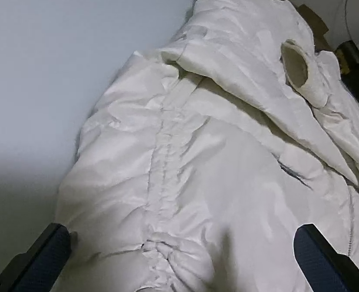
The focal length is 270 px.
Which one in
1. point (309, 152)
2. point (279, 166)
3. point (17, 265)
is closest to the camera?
point (17, 265)

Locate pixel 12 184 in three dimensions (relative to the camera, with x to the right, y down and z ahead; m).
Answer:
(-0.096, 0.021, 0.131)

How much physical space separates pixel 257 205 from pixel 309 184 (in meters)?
0.110

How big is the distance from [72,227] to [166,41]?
214 millimetres

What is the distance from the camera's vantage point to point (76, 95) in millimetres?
179

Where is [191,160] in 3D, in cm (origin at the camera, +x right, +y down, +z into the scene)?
(0.7, 0.9, 16.8)

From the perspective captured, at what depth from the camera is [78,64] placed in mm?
191

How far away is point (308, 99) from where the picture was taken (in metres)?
0.288

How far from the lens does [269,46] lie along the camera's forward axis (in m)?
0.341

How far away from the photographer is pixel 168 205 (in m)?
0.144

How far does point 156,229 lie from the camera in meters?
0.132

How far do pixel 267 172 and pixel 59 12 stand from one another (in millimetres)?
229

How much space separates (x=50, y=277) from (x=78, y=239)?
3.1 centimetres

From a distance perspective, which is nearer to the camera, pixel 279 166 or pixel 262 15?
pixel 279 166

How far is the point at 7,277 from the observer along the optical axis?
0.211ft

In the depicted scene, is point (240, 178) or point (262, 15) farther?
point (262, 15)

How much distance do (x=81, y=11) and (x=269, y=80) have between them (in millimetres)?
192

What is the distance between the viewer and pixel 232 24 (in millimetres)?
285

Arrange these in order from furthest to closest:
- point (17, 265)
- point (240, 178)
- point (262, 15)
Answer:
point (262, 15)
point (240, 178)
point (17, 265)

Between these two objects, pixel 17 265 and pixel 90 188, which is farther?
pixel 90 188

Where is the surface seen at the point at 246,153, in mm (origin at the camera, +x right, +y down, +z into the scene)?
(52, 5, 202)

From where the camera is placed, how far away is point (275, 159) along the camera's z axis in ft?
0.760

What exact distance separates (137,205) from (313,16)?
5.643 feet
